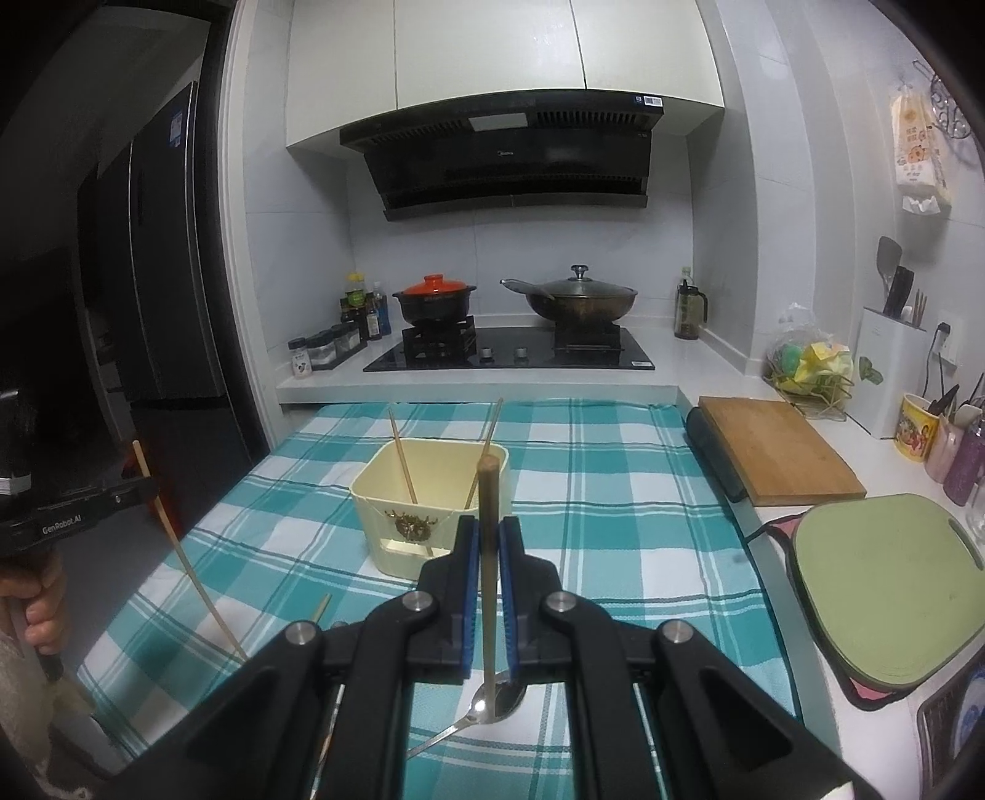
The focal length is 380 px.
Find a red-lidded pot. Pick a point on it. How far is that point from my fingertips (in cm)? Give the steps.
Where the fingertips would meet: at (489, 530), depth ≈ 12.9 cm
Red-lidded pot: at (434, 299), depth ≈ 100.0 cm
Forward = object depth − fingertip depth = 100.0 − 12.9 = 87.1 cm
Right of the fingertips ≈ -14.2 cm
Down from the fingertips ≈ -38.6 cm
Total distance = √(forward² + right² + down²) = √(87.1² + (-14.2)² + (-38.6)²) = 96.3 cm
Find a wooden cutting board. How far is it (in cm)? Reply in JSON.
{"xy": [776, 453], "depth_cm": 44.0}
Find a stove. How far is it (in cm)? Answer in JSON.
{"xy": [511, 354], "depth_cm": 99.2}
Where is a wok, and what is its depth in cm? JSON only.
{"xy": [573, 302], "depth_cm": 88.5}
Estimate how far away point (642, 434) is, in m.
0.684
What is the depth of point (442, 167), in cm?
96.5
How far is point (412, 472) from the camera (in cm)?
49.2
